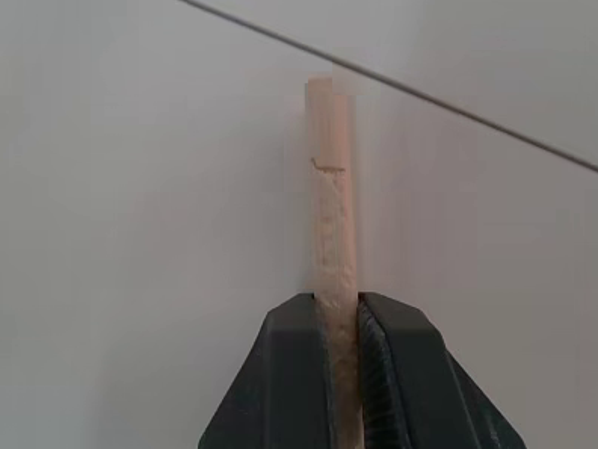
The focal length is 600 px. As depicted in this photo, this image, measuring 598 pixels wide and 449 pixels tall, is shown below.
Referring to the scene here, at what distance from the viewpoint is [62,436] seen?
0.10m

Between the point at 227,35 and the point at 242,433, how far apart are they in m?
0.09

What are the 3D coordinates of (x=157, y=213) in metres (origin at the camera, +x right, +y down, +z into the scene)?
(-0.027, -0.002, 0.113)

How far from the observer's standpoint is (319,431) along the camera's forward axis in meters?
0.06

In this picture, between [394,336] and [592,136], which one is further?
[592,136]

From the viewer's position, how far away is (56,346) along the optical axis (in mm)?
106

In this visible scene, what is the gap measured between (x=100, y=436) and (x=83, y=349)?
0.051 ft

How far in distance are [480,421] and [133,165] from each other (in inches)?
3.18

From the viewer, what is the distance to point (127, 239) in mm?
111

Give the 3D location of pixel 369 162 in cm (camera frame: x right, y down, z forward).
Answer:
(1.4, -1.2, 11.8)

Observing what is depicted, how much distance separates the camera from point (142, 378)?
0.340ft

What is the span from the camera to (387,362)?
7.3cm

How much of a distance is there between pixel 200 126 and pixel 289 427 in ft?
0.24

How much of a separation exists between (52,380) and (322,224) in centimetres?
5.5

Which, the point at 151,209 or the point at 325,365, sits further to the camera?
the point at 151,209

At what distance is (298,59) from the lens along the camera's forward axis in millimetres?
126

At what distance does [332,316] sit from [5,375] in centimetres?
6.0

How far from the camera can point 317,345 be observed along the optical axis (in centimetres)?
7.4

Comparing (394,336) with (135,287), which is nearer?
(394,336)

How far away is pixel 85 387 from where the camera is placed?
0.339ft

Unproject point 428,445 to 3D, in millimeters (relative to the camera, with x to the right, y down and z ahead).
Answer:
(14, 23, 62)
